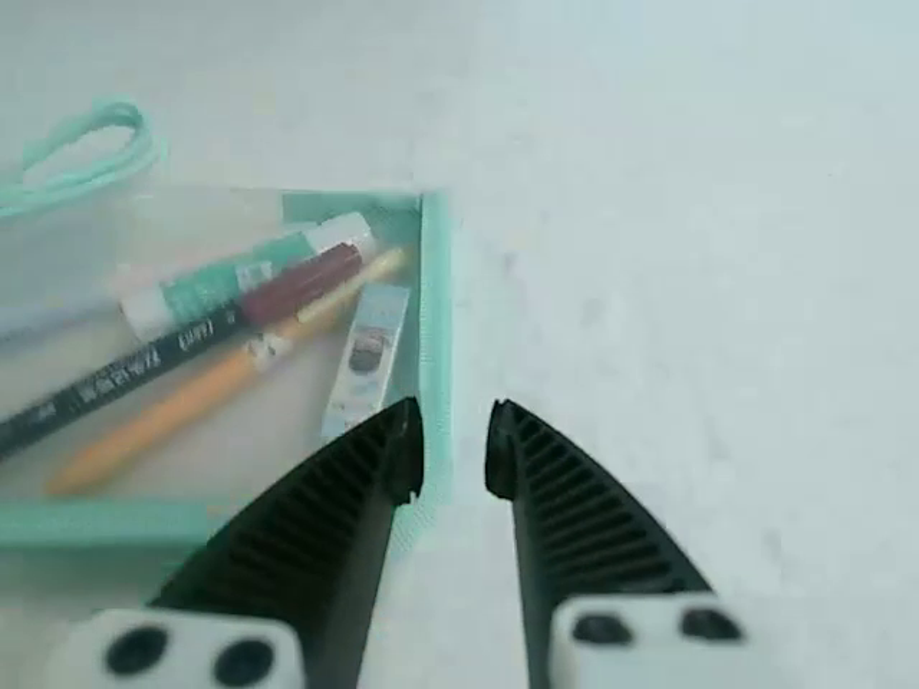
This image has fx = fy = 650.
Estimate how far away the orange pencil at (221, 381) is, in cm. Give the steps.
Actual span: about 13.3 cm
Edges: (52, 493), (407, 260)
Span in pixels = sqrt((407 - 52)^2 + (493 - 260)^2) = 425 px
Distance from the camera = focal length * actual span / span in pixels = 650 * 13.3 / 425 = 20.3 cm
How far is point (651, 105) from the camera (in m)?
0.287
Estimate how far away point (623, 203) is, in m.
0.255
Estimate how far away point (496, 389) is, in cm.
21.3
